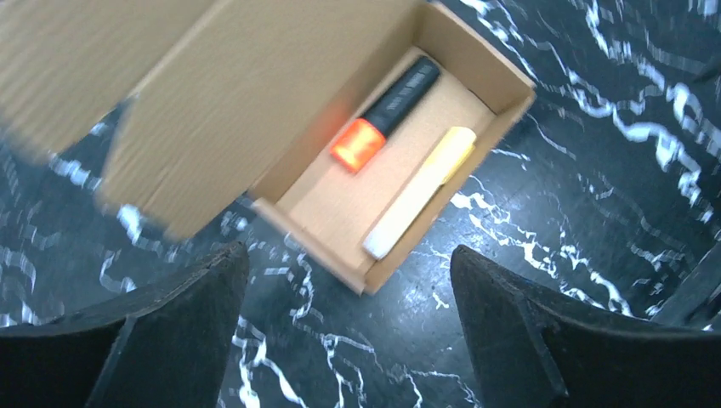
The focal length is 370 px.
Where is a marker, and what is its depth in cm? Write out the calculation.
Position in the image: (356, 146)
Opposite edges: (341, 162), (433, 63)
Size in pixels = √((433 − 341)² + (162 − 63)²) = 135 px
Real size ≈ 10.6 cm
Distance = focal length × real size / size in pixels = 370 × 10.6 / 135 = 29.1 cm
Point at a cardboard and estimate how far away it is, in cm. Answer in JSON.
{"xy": [248, 76], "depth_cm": 19.2}
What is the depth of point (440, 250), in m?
0.28
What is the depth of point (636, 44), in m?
0.30
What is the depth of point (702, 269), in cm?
29.3
